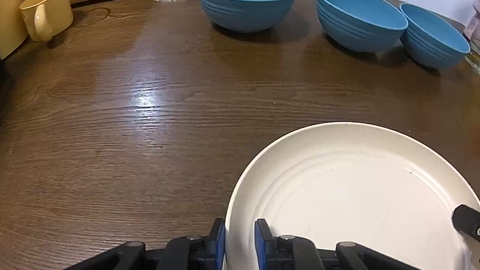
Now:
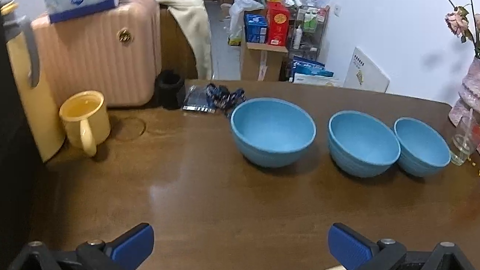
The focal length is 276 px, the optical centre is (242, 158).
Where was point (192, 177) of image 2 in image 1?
[148, 46]
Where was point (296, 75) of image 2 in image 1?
hidden
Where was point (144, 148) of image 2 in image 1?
[104, 28]
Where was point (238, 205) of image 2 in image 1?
[198, 68]
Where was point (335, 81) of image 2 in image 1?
hidden
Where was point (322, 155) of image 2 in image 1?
[311, 30]
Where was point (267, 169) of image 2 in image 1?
[240, 37]
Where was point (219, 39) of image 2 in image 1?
out of view
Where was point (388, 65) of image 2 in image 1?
out of view
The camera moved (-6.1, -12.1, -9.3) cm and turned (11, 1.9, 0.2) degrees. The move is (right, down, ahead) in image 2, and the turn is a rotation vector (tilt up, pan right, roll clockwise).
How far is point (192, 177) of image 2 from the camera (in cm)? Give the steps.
In image 1: (148, 46)
Lens distortion: too large to triangulate
Estimated depth ≈ 46.4 cm
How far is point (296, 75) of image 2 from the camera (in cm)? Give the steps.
In image 1: hidden, so can't triangulate
Estimated depth ≈ 174.3 cm
